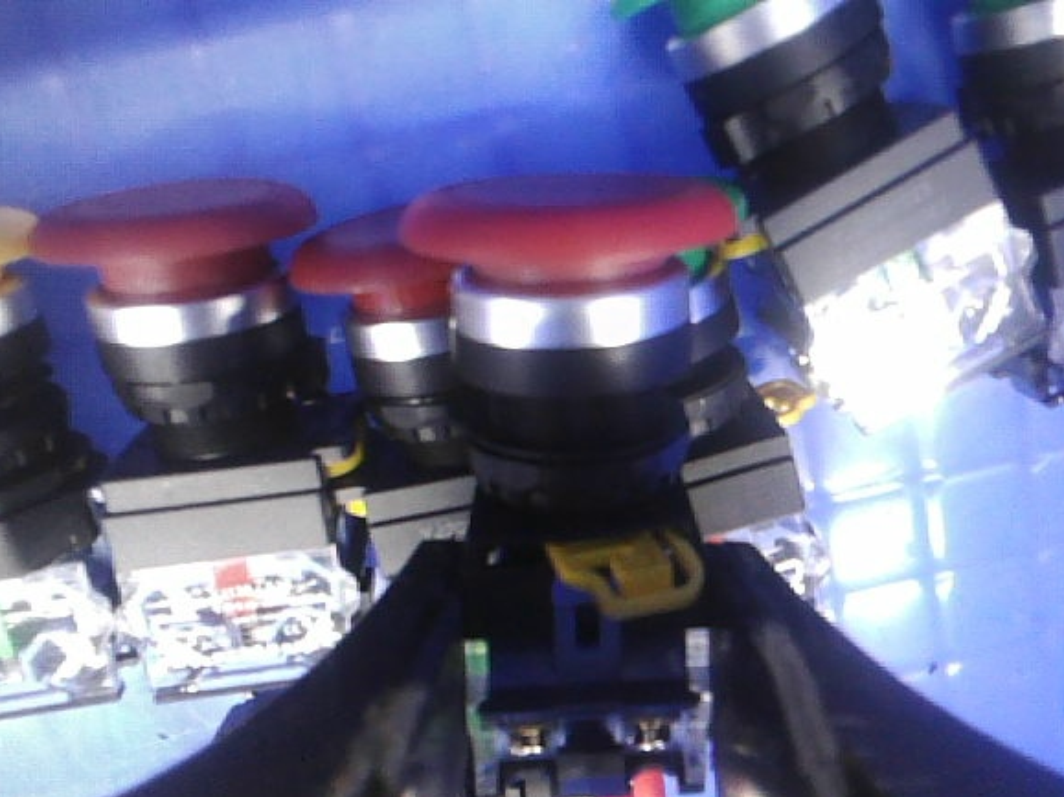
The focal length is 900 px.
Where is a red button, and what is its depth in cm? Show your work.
Location: (554, 228)
Edges: (401, 234), (735, 223)
Size in pixels = √((735 - 401)² + (234 - 223)²) = 334 px
Physical size ≈ 4.0 cm
Distance from the camera = focal length · physical size / size in pixels = 900 · 4.0 / 334 = 10.8 cm
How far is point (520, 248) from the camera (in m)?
0.098
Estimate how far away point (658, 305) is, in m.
0.104
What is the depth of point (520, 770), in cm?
11.1
